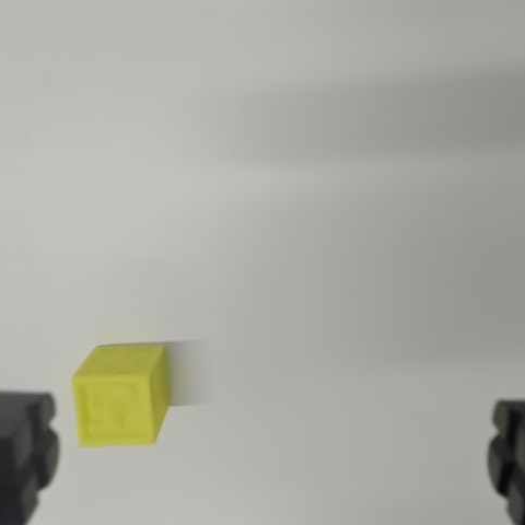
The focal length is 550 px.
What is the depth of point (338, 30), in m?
0.382
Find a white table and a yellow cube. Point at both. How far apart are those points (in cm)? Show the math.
White table: at (358, 219), depth ≈ 41.2 cm
Yellow cube: at (120, 395), depth ≈ 39.2 cm
Gap in the image plane ≈ 21.2 cm
Depth gap = 41.2 - 39.2 = 2.0 cm
Distance = √(gap in the image plane² + depth gap²) = √(21.2² + 2.0²) = 21.3 cm
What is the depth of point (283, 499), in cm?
46.5
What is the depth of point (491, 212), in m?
0.410
